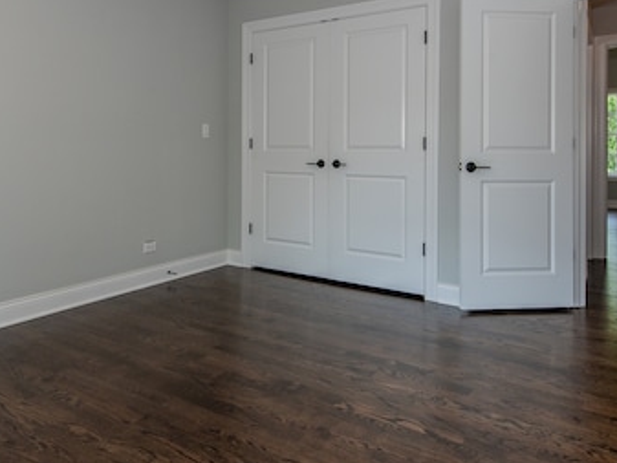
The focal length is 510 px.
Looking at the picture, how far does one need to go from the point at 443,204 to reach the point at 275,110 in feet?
5.53

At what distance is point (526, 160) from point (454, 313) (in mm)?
1170

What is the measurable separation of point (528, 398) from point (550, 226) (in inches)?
64.7

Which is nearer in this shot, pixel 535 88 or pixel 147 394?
pixel 147 394

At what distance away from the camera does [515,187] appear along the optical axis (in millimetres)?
3691

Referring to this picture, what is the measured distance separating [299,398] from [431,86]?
2.52 metres

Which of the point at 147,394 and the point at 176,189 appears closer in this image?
the point at 147,394

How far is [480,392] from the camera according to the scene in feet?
8.19

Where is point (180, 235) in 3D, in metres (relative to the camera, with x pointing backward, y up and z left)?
(-4.38, -0.02, 1.13)

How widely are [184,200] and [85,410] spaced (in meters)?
2.46

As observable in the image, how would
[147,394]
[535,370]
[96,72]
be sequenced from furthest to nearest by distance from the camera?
[96,72]
[535,370]
[147,394]

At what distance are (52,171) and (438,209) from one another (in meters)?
2.77

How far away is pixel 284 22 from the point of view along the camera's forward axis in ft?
14.3

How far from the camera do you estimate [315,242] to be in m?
4.50

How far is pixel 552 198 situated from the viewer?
3.72 metres

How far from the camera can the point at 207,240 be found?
4703mm

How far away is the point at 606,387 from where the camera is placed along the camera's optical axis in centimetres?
261

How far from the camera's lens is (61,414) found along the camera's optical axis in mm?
2125

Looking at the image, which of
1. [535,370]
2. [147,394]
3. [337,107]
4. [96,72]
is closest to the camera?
[147,394]

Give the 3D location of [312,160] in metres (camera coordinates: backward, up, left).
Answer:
(-4.42, 0.63, -0.01)

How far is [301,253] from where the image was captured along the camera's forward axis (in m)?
4.58

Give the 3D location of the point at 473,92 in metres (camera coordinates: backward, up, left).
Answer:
(-3.59, 0.98, -1.12)
